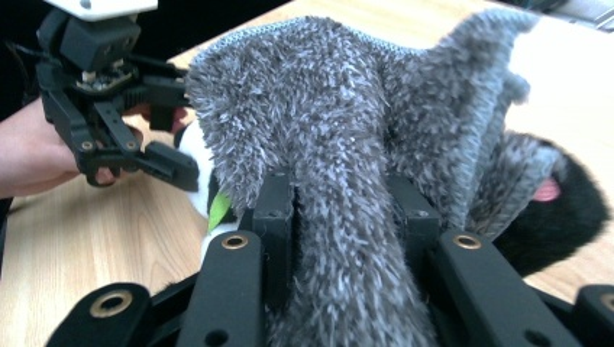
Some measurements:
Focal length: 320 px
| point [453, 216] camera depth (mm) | 89 |
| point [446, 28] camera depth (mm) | 372 |
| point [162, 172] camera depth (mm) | 197 |
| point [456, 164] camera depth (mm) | 88 |
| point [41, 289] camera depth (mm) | 256 |
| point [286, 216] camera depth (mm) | 73 |
